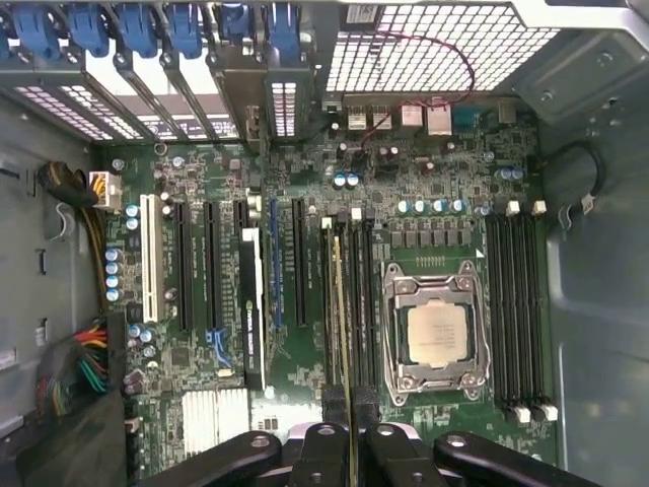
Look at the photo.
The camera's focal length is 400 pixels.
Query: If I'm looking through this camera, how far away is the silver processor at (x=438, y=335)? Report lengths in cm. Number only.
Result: 28.7
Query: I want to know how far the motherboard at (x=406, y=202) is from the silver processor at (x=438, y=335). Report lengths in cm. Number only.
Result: 9.8
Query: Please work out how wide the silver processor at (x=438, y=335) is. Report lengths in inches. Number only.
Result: 1.7
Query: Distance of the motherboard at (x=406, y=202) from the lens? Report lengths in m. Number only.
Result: 0.289
